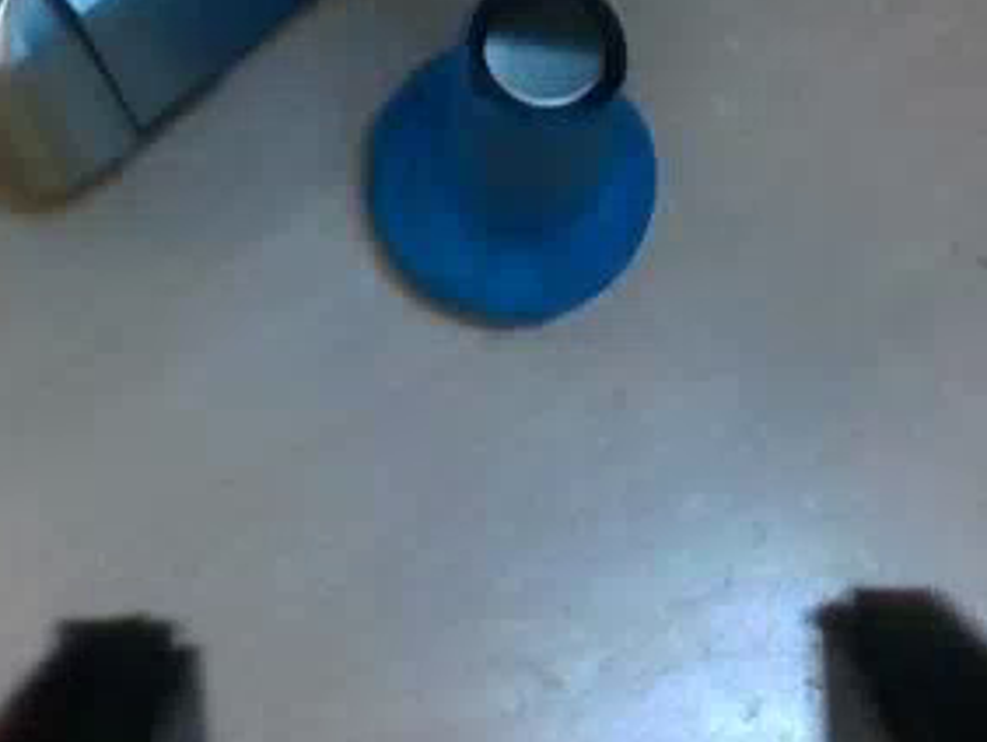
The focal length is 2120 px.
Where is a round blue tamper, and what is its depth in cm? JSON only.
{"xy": [512, 155], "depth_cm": 32.2}
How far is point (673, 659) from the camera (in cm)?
36.0
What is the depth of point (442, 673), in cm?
35.8
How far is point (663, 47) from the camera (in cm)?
38.9
